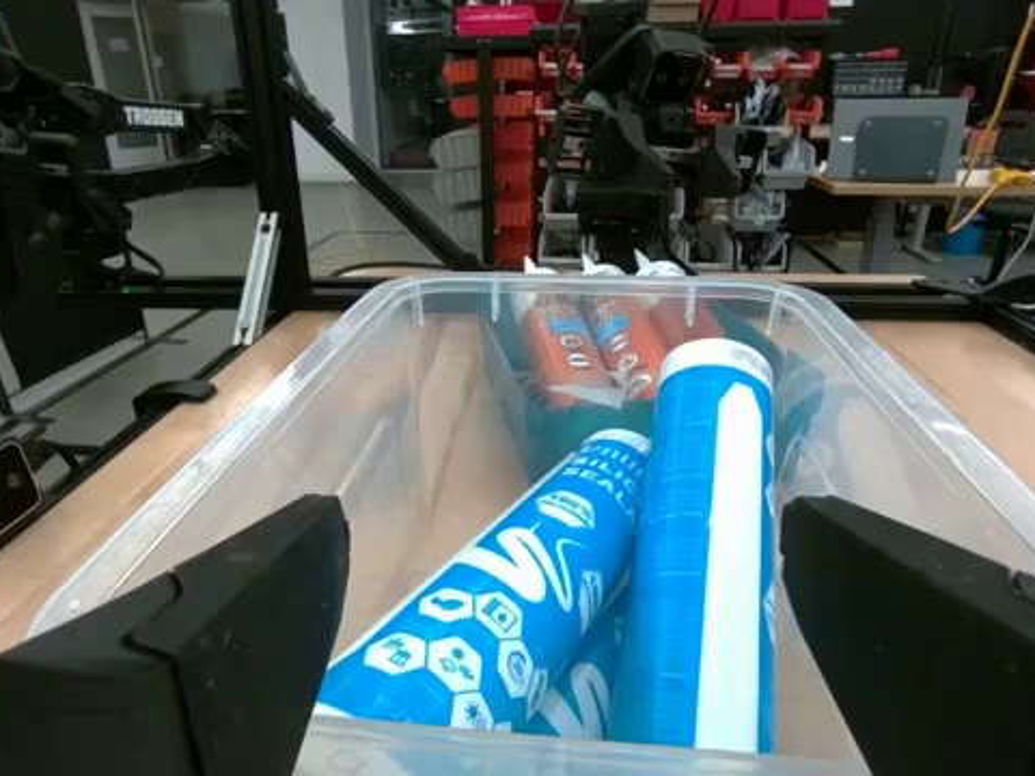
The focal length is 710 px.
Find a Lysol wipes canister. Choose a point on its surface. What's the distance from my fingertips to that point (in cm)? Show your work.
Where the fingertips would meet: at (561, 512), depth ≈ 10.9 cm
Lysol wipes canister: at (458, 660), depth ≈ 16.3 cm
Forward = object depth − fingertip depth = 16.3 − 10.9 = 5.4 cm
Right of the fingertips ≈ -1.9 cm
Down from the fingertips ≈ 4.4 cm
Total distance = √(forward² + right² + down²) = √(5.4² + (-1.9)² + 4.4²) = 7.2 cm
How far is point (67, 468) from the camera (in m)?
0.474
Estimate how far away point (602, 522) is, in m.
0.231
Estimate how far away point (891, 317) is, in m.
0.712
